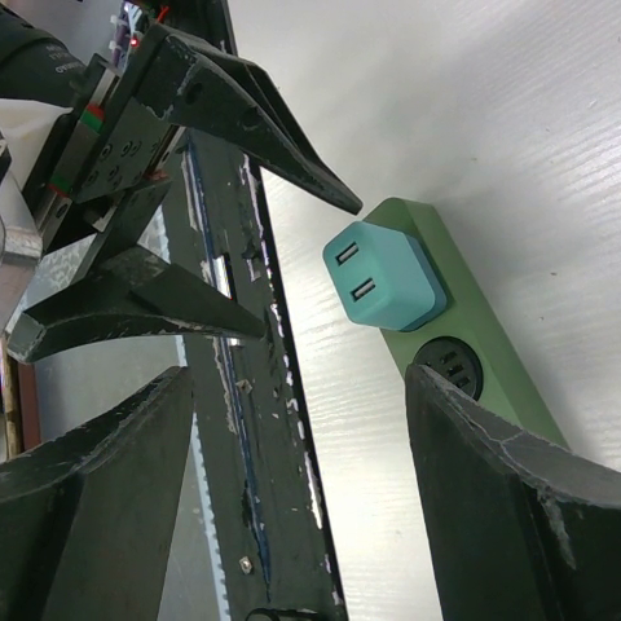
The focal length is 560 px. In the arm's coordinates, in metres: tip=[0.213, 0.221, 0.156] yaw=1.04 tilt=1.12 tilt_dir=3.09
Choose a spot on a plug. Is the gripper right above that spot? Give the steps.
Plug: pixel (387, 283)
Going straight down, the gripper lands at: (522, 357)
Offset right in the image ≈ -0.024 m
Offset up in the image ≈ 0.030 m
Image right, in the arm's axes = (cos(yaw), sin(yaw)) = (cos(1.04), sin(1.04)) = (0.506, 0.862)
Image up, in the arm's axes = (-sin(yaw), cos(yaw)) = (-0.862, 0.506)
Move = offset right × image right + offset up × image up = -0.024 × (0.506, 0.862) + 0.030 × (-0.862, 0.506) = (-0.038, -0.006) m
New position = tip + move = (0.213, 0.221) + (-0.038, -0.006) = (0.175, 0.215) m
Distance to move = √((-0.038)² + (-0.006)²) = 0.038 m
Lined up (within 0.02 m)? 0.038 ≥ 0.02, so no
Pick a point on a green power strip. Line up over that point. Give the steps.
Green power strip: pixel (467, 322)
Going straight down, the gripper lands at: (522, 357)
Offset right in the image ≈ -0.015 m
Offset up in the image ≈ 0.016 m
Image right, in the arm's axes = (cos(yaw), sin(yaw)) = (cos(1.04), sin(1.04)) = (0.506, 0.862)
Image up, in the arm's axes = (-sin(yaw), cos(yaw)) = (-0.862, 0.506)
Move = offset right × image right + offset up × image up = -0.015 × (0.506, 0.862) + 0.016 × (-0.862, 0.506) = (-0.021, -0.005) m
New position = tip + move = (0.213, 0.221) + (-0.021, -0.005) = (0.192, 0.216) m
Distance to move = √((-0.021)² + (-0.005)²) = 0.022 m
Lined up before moving (within 0.02 m)? 0.022 ≥ 0.02, so no
